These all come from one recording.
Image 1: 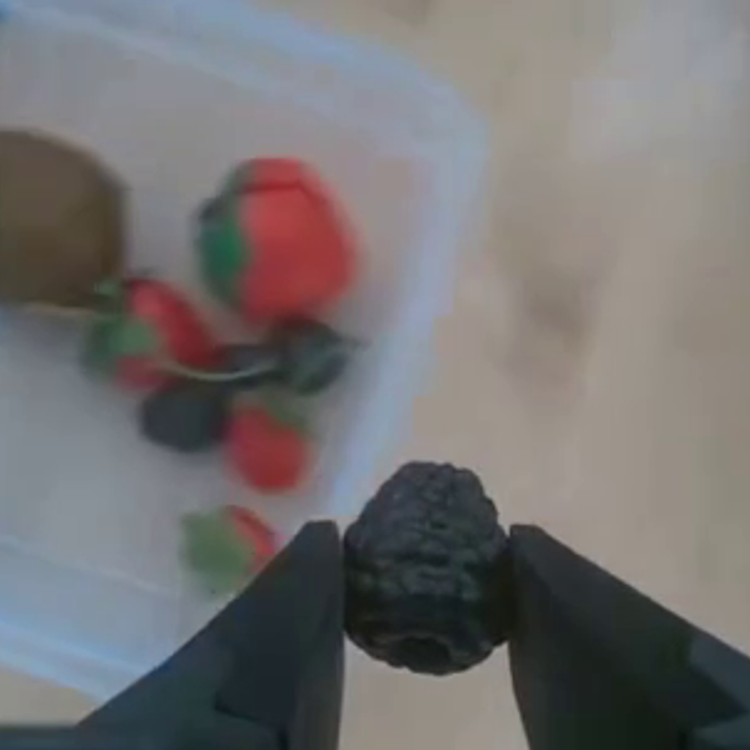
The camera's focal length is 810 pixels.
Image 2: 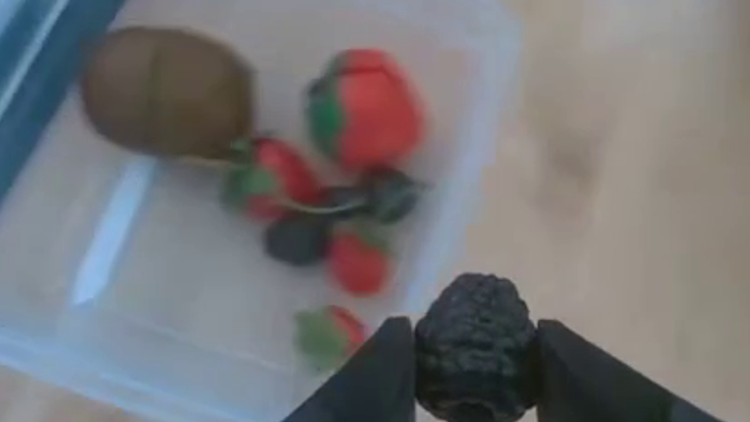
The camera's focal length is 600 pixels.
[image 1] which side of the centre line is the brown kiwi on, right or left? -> left
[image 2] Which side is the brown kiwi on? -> left
